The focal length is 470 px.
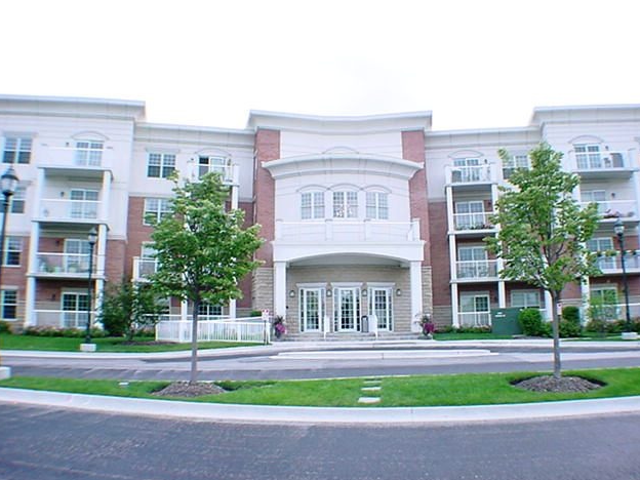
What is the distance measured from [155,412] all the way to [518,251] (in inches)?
327

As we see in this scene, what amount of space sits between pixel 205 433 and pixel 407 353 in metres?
11.1

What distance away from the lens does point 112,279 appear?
26820mm

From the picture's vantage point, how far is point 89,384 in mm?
10659

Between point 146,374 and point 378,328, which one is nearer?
point 146,374

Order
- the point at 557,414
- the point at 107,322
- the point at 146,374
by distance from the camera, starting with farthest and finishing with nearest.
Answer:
the point at 107,322 > the point at 146,374 > the point at 557,414

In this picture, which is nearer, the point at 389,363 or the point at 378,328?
the point at 389,363

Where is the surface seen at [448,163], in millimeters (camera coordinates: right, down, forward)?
(8141, -4835, 30077)

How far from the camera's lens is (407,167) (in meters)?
27.1

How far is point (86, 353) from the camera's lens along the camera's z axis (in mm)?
17766

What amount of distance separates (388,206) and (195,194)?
17.0 metres

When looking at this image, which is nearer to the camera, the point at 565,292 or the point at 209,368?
the point at 209,368

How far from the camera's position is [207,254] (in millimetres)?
10559

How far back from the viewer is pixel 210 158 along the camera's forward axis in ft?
98.2

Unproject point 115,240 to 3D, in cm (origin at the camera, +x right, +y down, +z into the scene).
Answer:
(-1177, 3, 2728)

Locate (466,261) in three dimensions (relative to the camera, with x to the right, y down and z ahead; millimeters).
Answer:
(8897, 1277, 28942)

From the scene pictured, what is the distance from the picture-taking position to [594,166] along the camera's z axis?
28549 millimetres

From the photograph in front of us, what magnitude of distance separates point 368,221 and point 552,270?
1501 centimetres

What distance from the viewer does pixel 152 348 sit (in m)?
19.1

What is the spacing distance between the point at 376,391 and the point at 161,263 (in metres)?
5.64

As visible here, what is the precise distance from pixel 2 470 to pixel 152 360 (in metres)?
11.5

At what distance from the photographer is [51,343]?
20.6 meters

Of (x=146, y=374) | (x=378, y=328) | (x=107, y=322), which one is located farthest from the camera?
(x=378, y=328)
